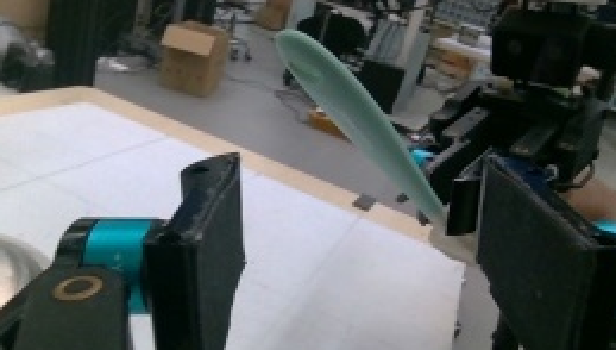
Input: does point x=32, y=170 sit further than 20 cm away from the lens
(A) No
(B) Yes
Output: (B)
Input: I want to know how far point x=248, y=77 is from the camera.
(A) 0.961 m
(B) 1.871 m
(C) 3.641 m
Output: (C)
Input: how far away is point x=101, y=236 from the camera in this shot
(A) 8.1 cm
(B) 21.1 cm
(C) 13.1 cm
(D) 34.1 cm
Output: (A)
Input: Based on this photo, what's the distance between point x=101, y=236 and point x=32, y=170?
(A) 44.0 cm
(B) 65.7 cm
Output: (A)
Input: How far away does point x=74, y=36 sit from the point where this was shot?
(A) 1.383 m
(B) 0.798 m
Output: (A)
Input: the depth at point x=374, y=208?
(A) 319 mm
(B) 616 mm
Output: (B)
